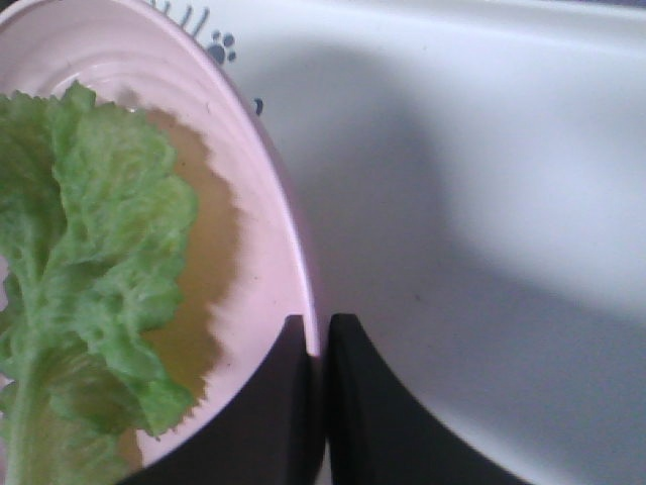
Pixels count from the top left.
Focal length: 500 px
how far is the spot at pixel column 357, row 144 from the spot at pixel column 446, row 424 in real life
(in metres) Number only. 0.117
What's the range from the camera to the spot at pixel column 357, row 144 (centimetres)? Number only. 21.9
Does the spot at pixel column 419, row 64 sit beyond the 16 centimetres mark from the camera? Yep
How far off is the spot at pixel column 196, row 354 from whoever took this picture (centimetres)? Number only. 15.3
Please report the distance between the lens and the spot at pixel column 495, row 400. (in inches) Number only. 7.0
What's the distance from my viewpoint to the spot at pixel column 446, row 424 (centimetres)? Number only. 18.4
